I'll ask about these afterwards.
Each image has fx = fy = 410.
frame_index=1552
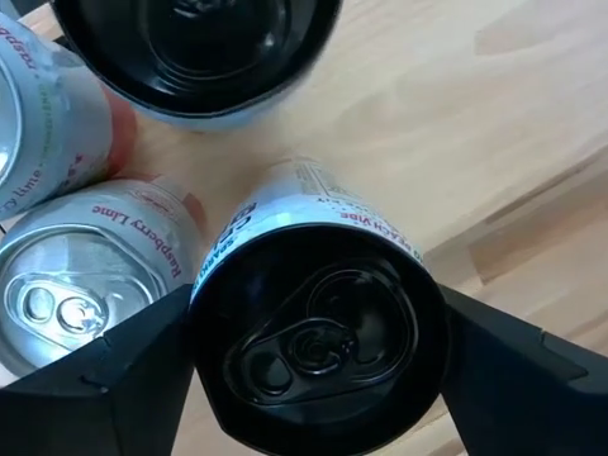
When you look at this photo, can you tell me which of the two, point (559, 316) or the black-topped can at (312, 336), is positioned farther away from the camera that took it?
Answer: Point (559, 316) is the farther one.
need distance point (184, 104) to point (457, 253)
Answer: Looks like 28.5 centimetres.
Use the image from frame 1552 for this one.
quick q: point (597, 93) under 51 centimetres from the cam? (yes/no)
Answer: Yes.
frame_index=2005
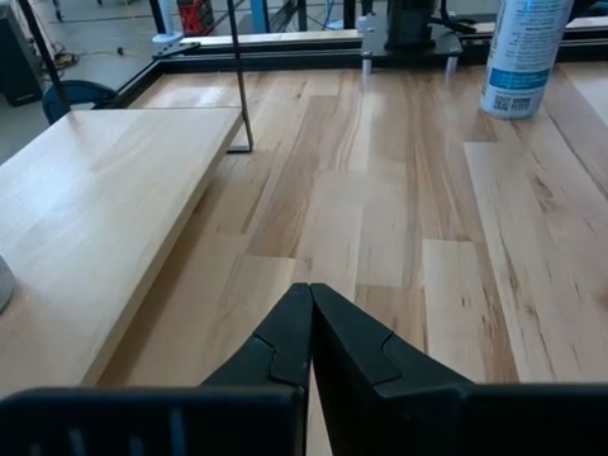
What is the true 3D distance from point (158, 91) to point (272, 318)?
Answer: approx 56.1 centimetres
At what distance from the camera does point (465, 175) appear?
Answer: Looks like 36.2 centimetres.
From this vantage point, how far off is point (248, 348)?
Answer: I'd say 6.9 centimetres.
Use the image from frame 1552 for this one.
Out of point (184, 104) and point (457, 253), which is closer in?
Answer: Should be point (184, 104).
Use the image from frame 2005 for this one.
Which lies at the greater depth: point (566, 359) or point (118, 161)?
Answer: Farther: point (118, 161)
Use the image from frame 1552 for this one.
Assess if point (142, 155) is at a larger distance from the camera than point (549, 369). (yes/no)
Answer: Yes.
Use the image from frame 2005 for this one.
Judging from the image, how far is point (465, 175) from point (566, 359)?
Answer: Roughly 17.8 centimetres in a straight line.
